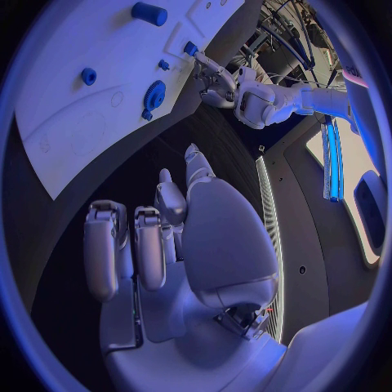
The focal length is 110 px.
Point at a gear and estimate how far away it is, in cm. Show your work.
Pixel: (152, 95)
Opposite edges: (148, 109), (162, 81)
Size in the image = sqrt((162 - 148)**2 + (109 - 81)**2) = 31 px
Physical size ~ 5.8 cm
Distance from the camera = focal length * physical size / size in the image = 110 * 5.8 / 31 = 20.6 cm
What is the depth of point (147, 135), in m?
0.348
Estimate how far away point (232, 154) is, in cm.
172.2
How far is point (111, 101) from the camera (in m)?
0.119
